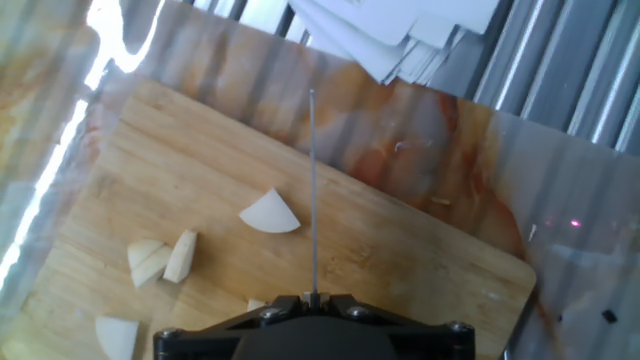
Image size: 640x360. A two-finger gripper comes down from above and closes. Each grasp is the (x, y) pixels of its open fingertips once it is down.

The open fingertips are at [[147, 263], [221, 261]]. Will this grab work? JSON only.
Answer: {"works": true}

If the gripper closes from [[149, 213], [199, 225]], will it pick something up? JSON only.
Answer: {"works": false, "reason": "slips"}

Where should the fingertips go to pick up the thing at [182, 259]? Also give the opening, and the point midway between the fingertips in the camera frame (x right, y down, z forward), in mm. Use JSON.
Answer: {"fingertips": [[158, 258], [209, 263]], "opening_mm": 38, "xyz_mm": [-101, 62, 329]}

